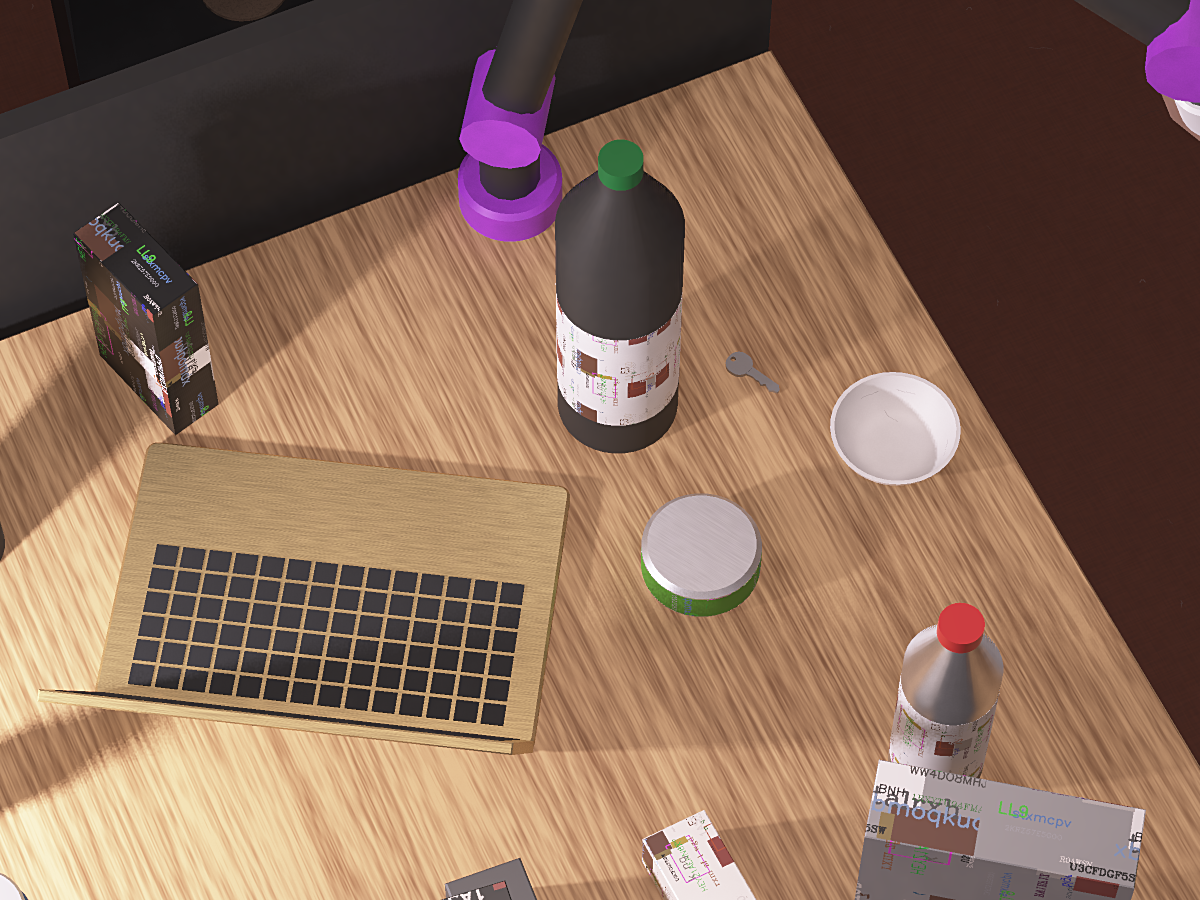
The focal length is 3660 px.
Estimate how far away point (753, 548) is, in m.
2.572
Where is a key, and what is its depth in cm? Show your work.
Location: (747, 369)
Edges: (727, 358), (774, 382)
Size in the image = √((774 − 727)² + (382 − 358)²) = 53 px
Physical size ≈ 3.9 cm
Depth = focal length × physical size / size in the image = 3660 × 3.9 / 53 = 269.3 cm
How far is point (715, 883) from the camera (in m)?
2.441
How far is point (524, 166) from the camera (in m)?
2.687
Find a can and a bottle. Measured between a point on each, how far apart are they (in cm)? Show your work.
Can: pixel (701, 555), depth ≈ 256.9 cm
Bottle: pixel (619, 304), depth ≈ 247.7 cm
Gap across the image ≈ 18.2 cm
Depth gap = 256.9 − 247.7 = 9.2 cm
Straight-line distance = √(gap across the image² + depth gap²) = √(18.2² + 9.2²) = 20.4 cm
